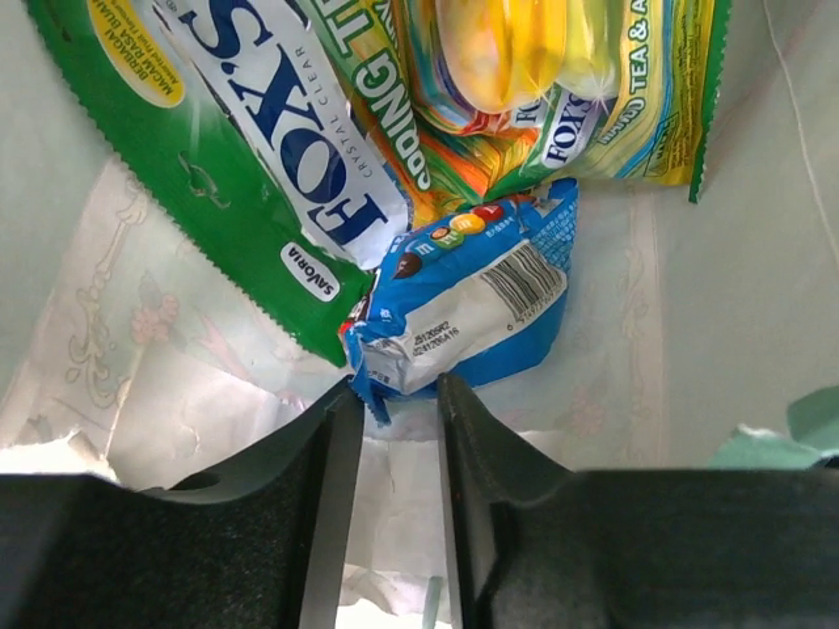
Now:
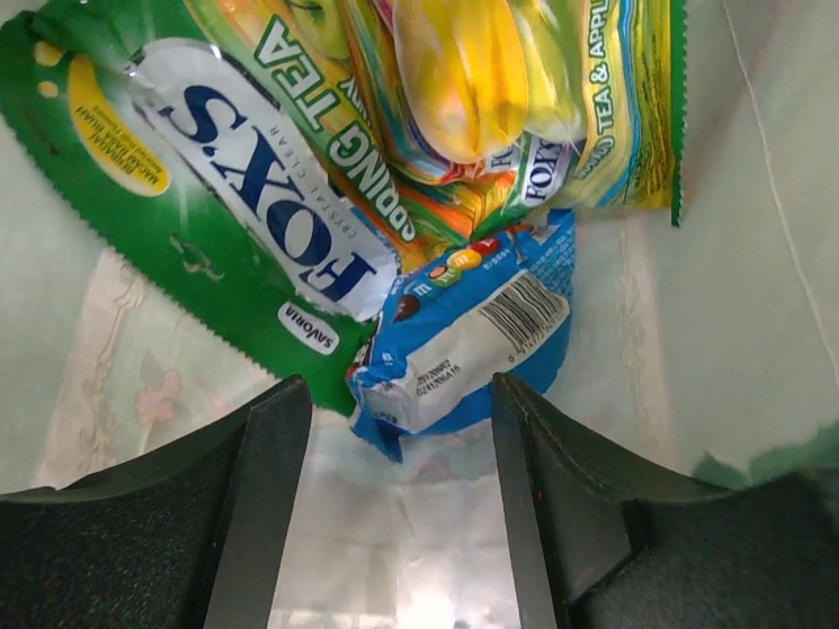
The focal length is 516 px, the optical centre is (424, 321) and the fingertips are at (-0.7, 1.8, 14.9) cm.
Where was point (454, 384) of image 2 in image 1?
[451, 347]
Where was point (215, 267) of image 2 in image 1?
[221, 195]
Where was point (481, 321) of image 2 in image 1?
[483, 286]
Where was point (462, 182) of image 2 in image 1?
[483, 136]
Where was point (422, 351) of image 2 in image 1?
[421, 311]
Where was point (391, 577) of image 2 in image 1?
[370, 529]
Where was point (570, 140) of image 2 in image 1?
[601, 98]
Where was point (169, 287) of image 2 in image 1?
[173, 209]
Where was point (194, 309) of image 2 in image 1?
[196, 236]
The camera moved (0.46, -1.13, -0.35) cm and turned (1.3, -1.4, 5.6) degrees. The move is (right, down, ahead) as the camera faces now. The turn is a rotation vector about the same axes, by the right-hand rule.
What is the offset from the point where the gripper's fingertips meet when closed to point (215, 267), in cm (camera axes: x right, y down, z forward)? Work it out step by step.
Same point in image 1: (221, 195)
Lens distortion: small
Without the rotation = (221, 195) rotated by (-1.3, 1.4, -5.6) degrees = (226, 228)
Shift in y = 228 - 267 = -39 px
Pixels from centre = 228 - 321 = -93 px
Depth = (focal length · move down - pixels from centre · move ahead) / shift = (516 · (-1.13) - (-93) · (-0.35)) / (-39) = (-583.08 - 32.55) / (-39) = -615.63 / (-39) = 15.8 cm
Right of the camera = (x - centre x) · depth / focal length = (215 - 424) · 15.8 / 516 = -6.4 cm
Down from the camera = (y - centre y) · depth / focal length = (267 - 321) · 15.8 / 516 = -1.7 cm
From the fingertips = (right, down, depth) - fingertips = (-6.4, -1.7, 15.8) - (-0.7, 1.8, 14.9) = (-5.7, -3.5, 0.9) cm
Would closing now pinch that exact spot? no
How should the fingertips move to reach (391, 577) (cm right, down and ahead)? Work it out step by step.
Same point in image 1: (370, 529)
Lens distortion: small
Without the rotation = (370, 529) rotated by (-1.3, 1.4, -5.6) degrees = (404, 546)
Shift in y = 546 - 577 = -31 px
Pixels from centre = 546 - 321 = 225 px
Depth = (focal length · move down - pixels from centre · move ahead) / shift = (516 · (-1.13) - 225 · (-0.35)) / (-31) = (-583.08 - (-78.75)) / (-31) = -504.33 / (-31) = 16.3 cm
Right of the camera = (x - centre x) · depth / focal length = (391 - 424) · 16.3 / 516 = -1.0 cm
Down from the camera = (y - centre y) · depth / focal length = (577 - 321) · 16.3 / 516 = 8.1 cm
From the fingertips = (right, down, depth) - fingertips = (-1.0, 8.1, 16.3) - (-0.7, 1.8, 14.9) = (-0.3, 6.3, 1.4) cm
Would closing now pinch that exact spot? no
